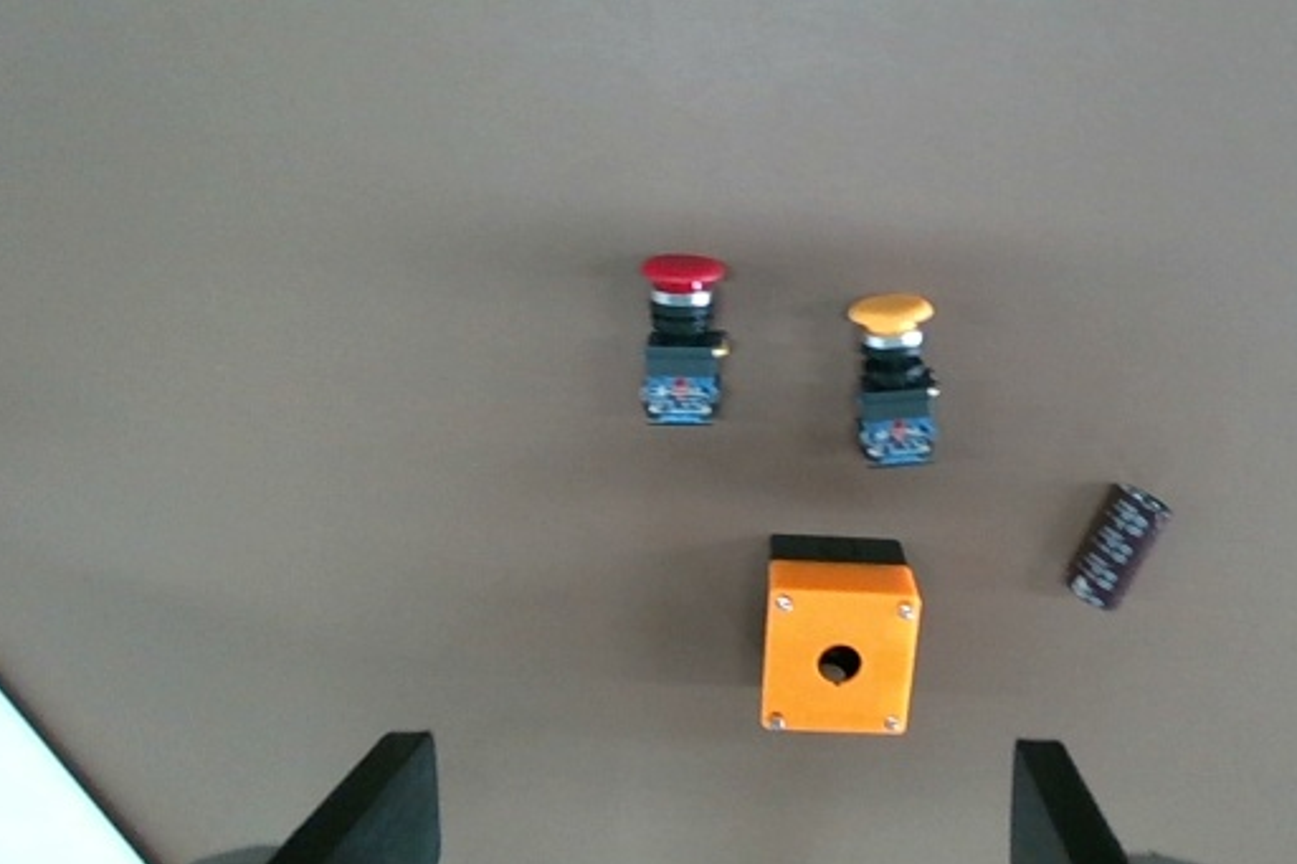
- Check this for me: is the orange box @ [839, 599] narrower than 0.055 m?
Options: No | Yes
- No
- where is the orange box @ [839, 599] relative to the red-capped button @ [677, 274] in camera left/right, up/down, forward/back terms?
Options: right by 0.075 m, up by 0.152 m, forward by 0.017 m | right by 0.075 m, down by 0.152 m, forward by 0.017 m | left by 0.075 m, down by 0.152 m, forward by 0.017 m | left by 0.075 m, up by 0.152 m, forward by 0.017 m
- right by 0.075 m, down by 0.152 m, forward by 0.017 m
